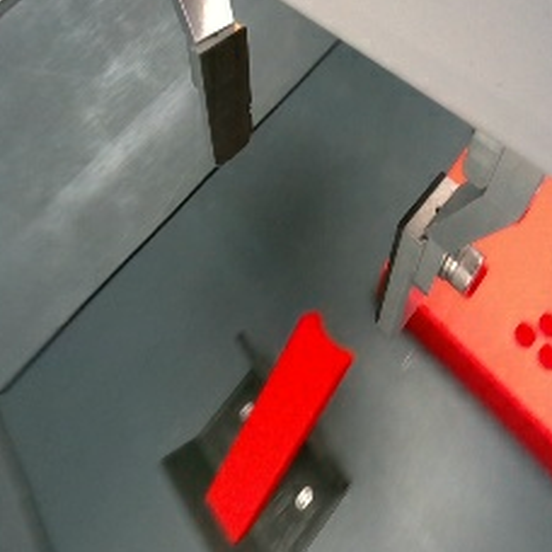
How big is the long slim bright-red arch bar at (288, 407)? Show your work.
Physical size ≈ 15.1 cm
Opposite edges: (222, 526), (327, 338)
Size in the image = √((327 - 222)² + (526 - 338)²) = 215 px
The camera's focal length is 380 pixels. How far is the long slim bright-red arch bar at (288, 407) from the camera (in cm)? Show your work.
Depth = focal length × physical size / size in the image = 380 × 15.1 / 215 = 26.7 cm
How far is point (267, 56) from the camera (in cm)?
44.4
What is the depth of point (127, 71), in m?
0.393
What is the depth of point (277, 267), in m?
0.397
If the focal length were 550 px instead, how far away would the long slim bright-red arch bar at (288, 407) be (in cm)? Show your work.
Depth = focal length × physical size / size in the image = 550 × 15.1 / 215 = 38.6 cm
